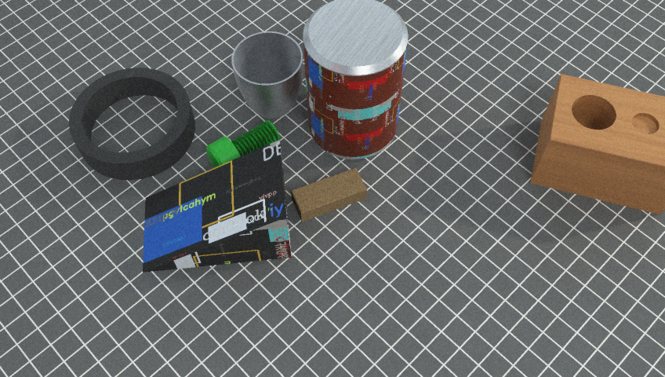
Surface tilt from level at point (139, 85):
90°
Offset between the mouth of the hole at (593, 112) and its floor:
3.3 cm
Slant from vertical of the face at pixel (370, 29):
90°
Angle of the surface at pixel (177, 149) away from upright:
0°
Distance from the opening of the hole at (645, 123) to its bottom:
0.4 cm
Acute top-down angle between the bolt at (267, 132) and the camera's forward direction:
54°
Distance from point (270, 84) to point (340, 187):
9.5 cm
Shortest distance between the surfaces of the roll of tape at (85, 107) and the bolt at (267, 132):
2.2 cm
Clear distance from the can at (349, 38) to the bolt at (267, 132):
2.6 cm
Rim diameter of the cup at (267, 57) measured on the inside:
5.3 cm
